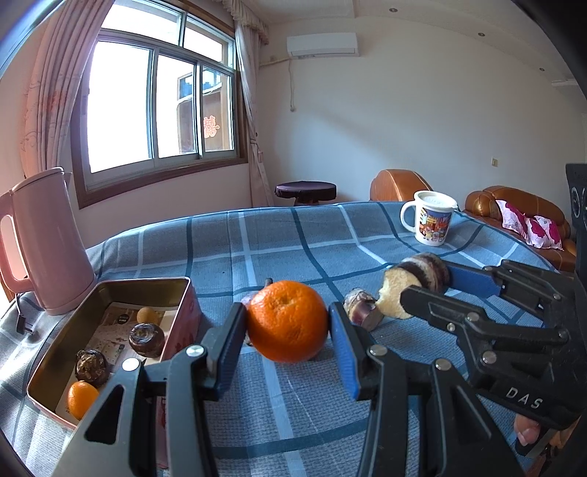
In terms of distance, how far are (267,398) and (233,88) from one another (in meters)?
2.493

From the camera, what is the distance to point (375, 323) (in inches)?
8.39

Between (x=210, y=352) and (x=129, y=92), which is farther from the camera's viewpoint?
(x=129, y=92)

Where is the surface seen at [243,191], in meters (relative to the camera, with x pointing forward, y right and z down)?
(2.258, -0.457, -0.624)

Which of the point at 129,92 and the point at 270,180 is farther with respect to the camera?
the point at 270,180

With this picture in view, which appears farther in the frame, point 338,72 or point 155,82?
point 338,72

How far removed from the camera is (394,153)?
81.34 inches

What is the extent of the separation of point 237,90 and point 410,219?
228.4 centimetres

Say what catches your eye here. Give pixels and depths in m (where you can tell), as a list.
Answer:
- cartoon mug [429, 222]: 0.382 m
- pink kettle [48, 239]
- open tin box [109, 289]: 0.230 m

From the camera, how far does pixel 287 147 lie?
7.812 feet

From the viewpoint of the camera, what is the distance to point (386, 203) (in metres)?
0.486

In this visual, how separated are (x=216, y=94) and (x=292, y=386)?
236.5 centimetres

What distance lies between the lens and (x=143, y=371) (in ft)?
0.205

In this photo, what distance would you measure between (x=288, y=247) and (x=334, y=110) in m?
2.317

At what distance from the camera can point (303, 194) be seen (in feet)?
6.586

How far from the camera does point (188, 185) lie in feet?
4.819

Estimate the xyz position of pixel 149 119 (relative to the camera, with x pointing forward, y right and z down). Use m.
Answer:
(1.064, -0.894, -0.853)

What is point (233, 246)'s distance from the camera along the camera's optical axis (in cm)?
39.1
